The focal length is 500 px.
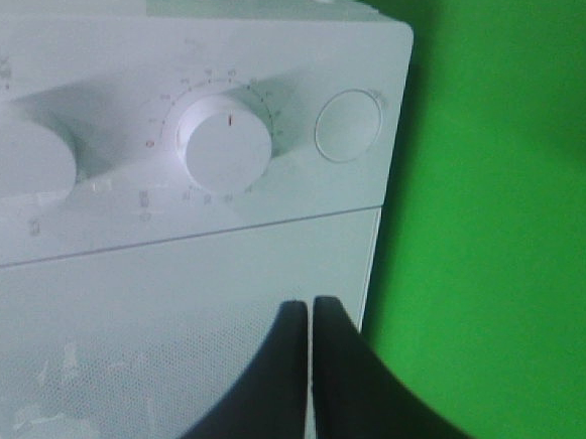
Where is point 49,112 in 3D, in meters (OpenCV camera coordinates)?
(-0.086, -0.038, 0.181)

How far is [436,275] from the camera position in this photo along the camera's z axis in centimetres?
25.4

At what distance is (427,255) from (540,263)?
2.71 inches

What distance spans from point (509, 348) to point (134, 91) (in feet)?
0.605

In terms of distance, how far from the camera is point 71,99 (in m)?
0.184

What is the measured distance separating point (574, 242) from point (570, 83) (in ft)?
0.185

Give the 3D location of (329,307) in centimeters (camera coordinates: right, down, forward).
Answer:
(0.8, 1.9, 11.1)

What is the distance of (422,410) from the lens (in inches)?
2.92

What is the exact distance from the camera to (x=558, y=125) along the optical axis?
0.182 meters

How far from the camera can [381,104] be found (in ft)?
0.773

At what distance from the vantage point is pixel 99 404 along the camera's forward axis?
0.844 ft

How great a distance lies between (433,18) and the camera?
0.771ft

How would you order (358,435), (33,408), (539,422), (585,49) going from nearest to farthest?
(358,435) < (585,49) < (539,422) < (33,408)

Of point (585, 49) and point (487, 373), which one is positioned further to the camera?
point (487, 373)

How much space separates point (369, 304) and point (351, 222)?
0.254ft

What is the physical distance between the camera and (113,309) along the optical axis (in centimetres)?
23.5

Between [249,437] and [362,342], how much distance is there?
0.112 ft

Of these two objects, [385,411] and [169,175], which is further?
[169,175]

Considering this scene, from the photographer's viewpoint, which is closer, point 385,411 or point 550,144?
point 385,411

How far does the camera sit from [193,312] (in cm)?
25.3

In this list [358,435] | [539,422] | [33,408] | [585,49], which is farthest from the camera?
[33,408]

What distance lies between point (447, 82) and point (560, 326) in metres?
0.115

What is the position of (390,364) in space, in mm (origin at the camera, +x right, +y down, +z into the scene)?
(58, 87, 303)
